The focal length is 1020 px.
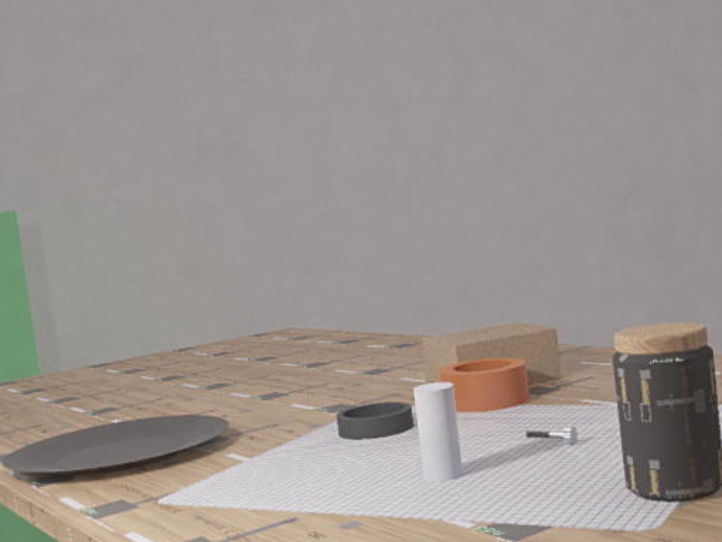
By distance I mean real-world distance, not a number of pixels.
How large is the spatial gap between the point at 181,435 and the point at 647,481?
68.1 centimetres

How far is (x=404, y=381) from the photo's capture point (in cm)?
154.0

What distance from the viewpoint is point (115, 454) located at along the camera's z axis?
125.7 centimetres

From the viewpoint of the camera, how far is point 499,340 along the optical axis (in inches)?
53.99

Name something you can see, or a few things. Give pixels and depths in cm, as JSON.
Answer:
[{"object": "cylinder", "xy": [438, 432], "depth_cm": 96.0}, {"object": "jar", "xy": [668, 412], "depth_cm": 80.2}]

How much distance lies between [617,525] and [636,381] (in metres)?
0.117

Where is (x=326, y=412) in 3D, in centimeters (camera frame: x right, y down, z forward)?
(-4.6, 19.1, 137.5)

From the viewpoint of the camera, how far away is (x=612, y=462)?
0.953 metres

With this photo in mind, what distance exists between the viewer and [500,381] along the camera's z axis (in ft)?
4.093

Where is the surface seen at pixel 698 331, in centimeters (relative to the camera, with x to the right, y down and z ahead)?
(27.3, 4.9, 80.9)

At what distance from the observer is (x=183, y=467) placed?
1.160m

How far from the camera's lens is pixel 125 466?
3.853ft

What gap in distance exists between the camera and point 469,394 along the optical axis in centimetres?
125.2

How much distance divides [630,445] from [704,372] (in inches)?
3.34
